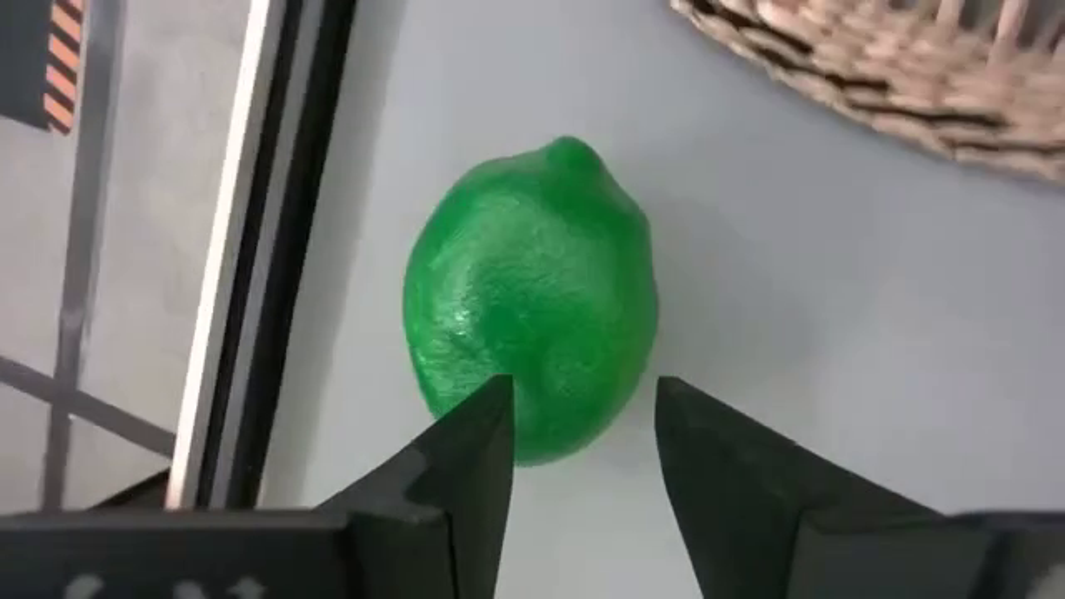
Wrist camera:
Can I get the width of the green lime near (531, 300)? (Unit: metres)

about 0.062 m

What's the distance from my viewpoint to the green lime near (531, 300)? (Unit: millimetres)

about 120 mm

